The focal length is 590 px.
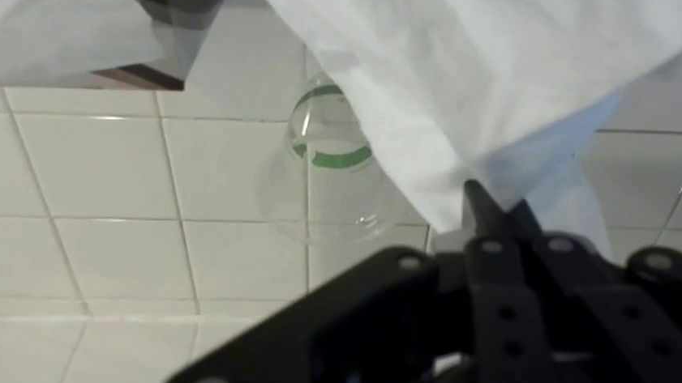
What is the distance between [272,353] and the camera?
97 millimetres

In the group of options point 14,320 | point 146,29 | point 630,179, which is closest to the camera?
point 146,29

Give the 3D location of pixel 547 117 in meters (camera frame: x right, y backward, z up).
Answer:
(0.054, -0.152, 0.020)

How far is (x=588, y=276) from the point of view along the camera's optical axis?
0.12 metres

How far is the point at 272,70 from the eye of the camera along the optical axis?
436 millimetres

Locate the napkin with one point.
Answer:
[449,16]

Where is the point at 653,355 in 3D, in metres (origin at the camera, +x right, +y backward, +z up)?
(0.046, -0.087, -0.024)

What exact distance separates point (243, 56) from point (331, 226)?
6.38 inches

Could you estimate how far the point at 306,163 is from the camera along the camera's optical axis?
17.60 inches

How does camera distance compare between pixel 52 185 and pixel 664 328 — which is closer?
pixel 664 328

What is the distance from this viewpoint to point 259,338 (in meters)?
0.10

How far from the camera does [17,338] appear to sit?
2.097 ft

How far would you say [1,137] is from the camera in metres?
0.48

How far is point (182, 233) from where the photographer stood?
0.55 m

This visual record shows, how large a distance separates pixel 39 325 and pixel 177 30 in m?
0.49

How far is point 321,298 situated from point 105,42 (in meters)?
0.15

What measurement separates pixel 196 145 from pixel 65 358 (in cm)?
29.1

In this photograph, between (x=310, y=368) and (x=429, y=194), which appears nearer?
(x=310, y=368)
